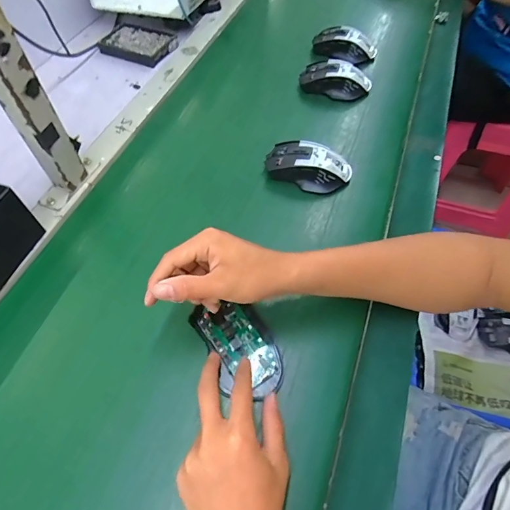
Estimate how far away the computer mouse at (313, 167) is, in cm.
52.0
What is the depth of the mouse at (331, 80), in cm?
63.0
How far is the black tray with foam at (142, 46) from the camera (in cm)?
75.0
